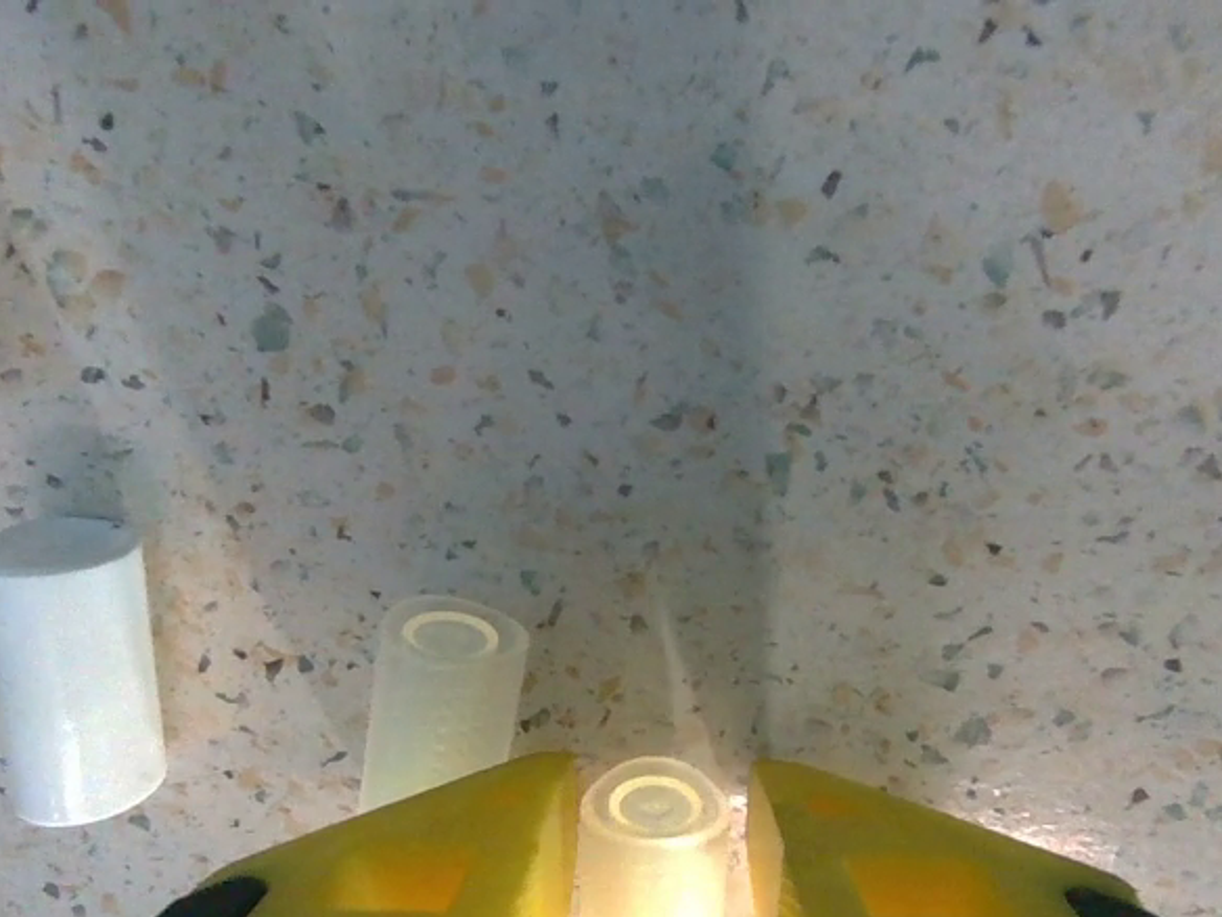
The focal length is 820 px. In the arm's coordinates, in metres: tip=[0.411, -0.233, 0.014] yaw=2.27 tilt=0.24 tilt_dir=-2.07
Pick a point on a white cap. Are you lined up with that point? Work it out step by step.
White cap: pixel (68, 671)
Spot straight below the gripper: (659, 800)
Error right in the picture ~ -0.061 m
Error up in the picture ~ 0.019 m
Picture right, in the arm's axes = (cos(yaw), sin(yaw)) = (cos(2.27), sin(2.27)) = (-0.644, 0.765)
Picture up, in the arm's axes = (-sin(yaw), cos(yaw)) = (-0.765, -0.644)
Move = error right * picture right + error up * picture up = -0.061 * (-0.644, 0.765) + 0.019 * (-0.765, -0.644) = (0.025, -0.059) m
Target = tip + move = (0.411, -0.233) + (0.025, -0.059) = (0.436, -0.292) m
Length of the move = sqrt(0.025**2 + (-0.059)**2) = 0.064 m
Lined up (within 0.02 m)? 0.064 >= 0.02, so no
